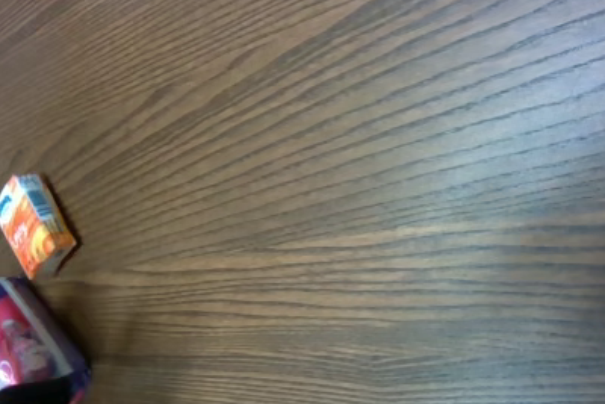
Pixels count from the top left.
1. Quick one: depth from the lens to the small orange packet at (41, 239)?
39.4 centimetres.
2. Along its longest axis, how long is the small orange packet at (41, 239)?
8.3 centimetres.
